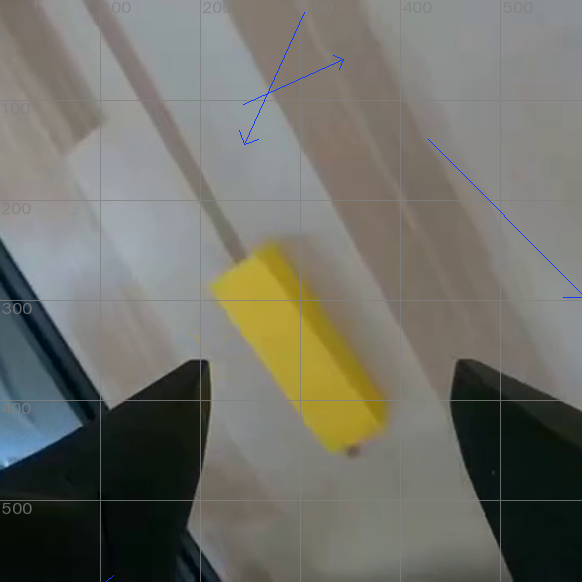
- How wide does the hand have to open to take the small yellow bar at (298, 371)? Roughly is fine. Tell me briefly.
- It measures about 0.03 meters.
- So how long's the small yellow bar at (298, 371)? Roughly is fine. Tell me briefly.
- close to 0.07 meters
